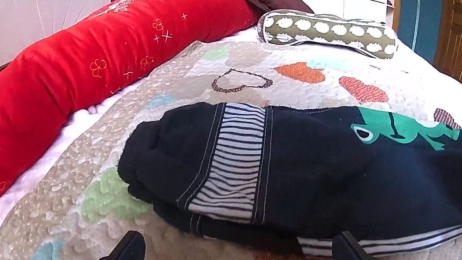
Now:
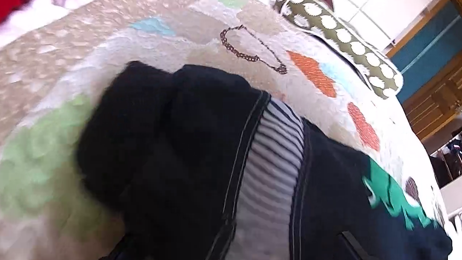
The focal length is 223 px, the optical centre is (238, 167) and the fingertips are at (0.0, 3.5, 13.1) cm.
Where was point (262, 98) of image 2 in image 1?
[219, 107]
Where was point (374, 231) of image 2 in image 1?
[373, 161]
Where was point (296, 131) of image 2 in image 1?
[254, 114]
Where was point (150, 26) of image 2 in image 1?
[158, 102]
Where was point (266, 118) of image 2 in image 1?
[226, 117]
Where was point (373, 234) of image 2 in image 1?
[373, 163]
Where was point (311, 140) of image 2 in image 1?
[273, 115]
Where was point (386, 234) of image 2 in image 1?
[393, 159]
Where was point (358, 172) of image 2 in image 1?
[345, 123]
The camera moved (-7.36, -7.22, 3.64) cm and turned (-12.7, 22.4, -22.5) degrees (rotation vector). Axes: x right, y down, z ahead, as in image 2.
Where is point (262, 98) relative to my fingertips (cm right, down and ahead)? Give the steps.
In image 1: (219, 107)
Lens distortion: small
With the camera's turn undone = (219, 107) rotated by (12.7, -22.4, 22.5) degrees = (161, 18)
Shift in x = 161 - 262 = -101 px
Pixels from centre = 161 - 238 = -77 px
Depth = (focal length * move right - pixels from centre * move ahead) / shift = (223 * (-7.36) - (-77) * 3.64) / (-101) = (-1641.28 - (-280.28)) / (-101) = -1361 / (-101) = 13.5 cm
Right of the camera = (x - centre x) * depth / focal length = (262 - 238) * 13.5 / 223 = 1.5 cm
Down from the camera = (y - centre y) * depth / focal length = (98 - 167) * 13.5 / 223 = -4.2 cm
Offset = (right, down, depth) - fingertips = (1.5, -4.2, 13.5) - (0.0, 3.5, 13.1) = (1.5, -7.7, 0.4) cm
Would the fingertips close on that exact spot? no
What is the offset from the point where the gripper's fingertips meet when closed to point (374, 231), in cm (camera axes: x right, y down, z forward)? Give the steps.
In image 1: (373, 161)
Lens distortion: too large to triangulate
Estimated depth: about 16.8 cm
Right of the camera: about 12.2 cm
Down from the camera: about 5.8 cm
Offset = (right, down, depth) - fingertips = (12.2, 5.8, 16.8) - (0.0, 3.5, 13.1) = (12.2, 2.3, 3.7) cm
Would the fingertips close on that exact spot? no
